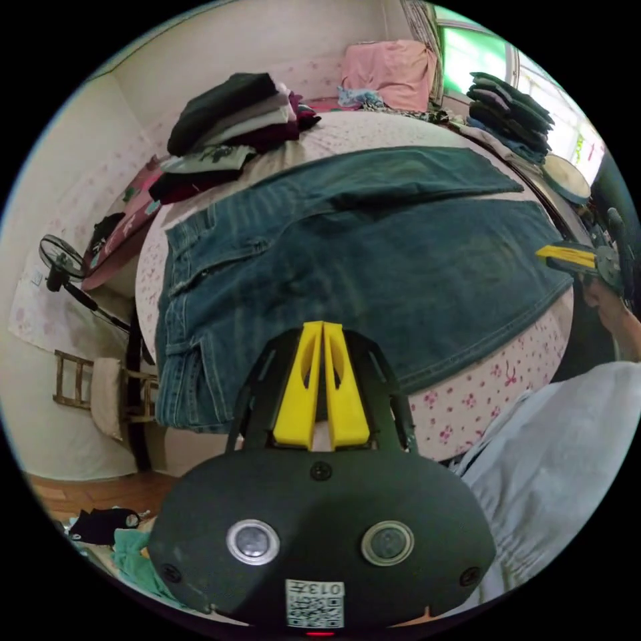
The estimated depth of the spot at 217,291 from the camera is 249 mm.
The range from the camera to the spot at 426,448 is 172 mm.
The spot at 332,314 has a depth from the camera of 229 mm.
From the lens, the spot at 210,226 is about 303 mm away.
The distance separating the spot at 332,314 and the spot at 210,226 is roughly 307 mm.
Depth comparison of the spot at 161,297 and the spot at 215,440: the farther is the spot at 161,297.
